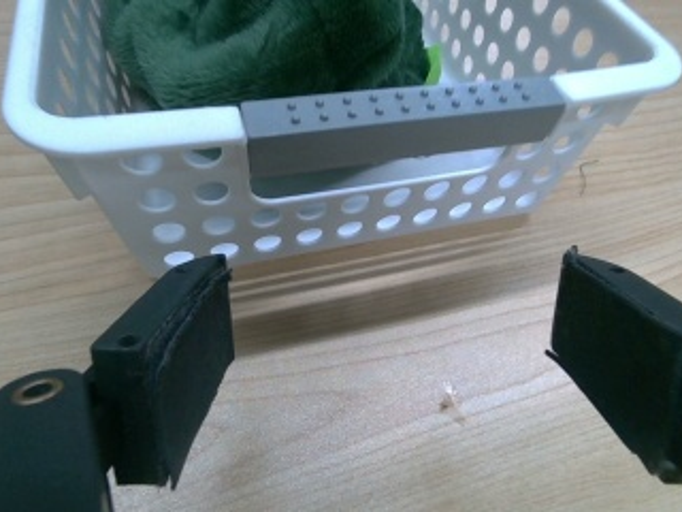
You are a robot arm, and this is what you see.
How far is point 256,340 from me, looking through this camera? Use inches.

6.0

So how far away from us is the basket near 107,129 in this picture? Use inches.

3.6

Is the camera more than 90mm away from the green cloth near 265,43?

yes

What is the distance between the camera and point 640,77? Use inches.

4.8

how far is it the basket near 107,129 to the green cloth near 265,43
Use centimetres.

5.4

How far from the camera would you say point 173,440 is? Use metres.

0.071

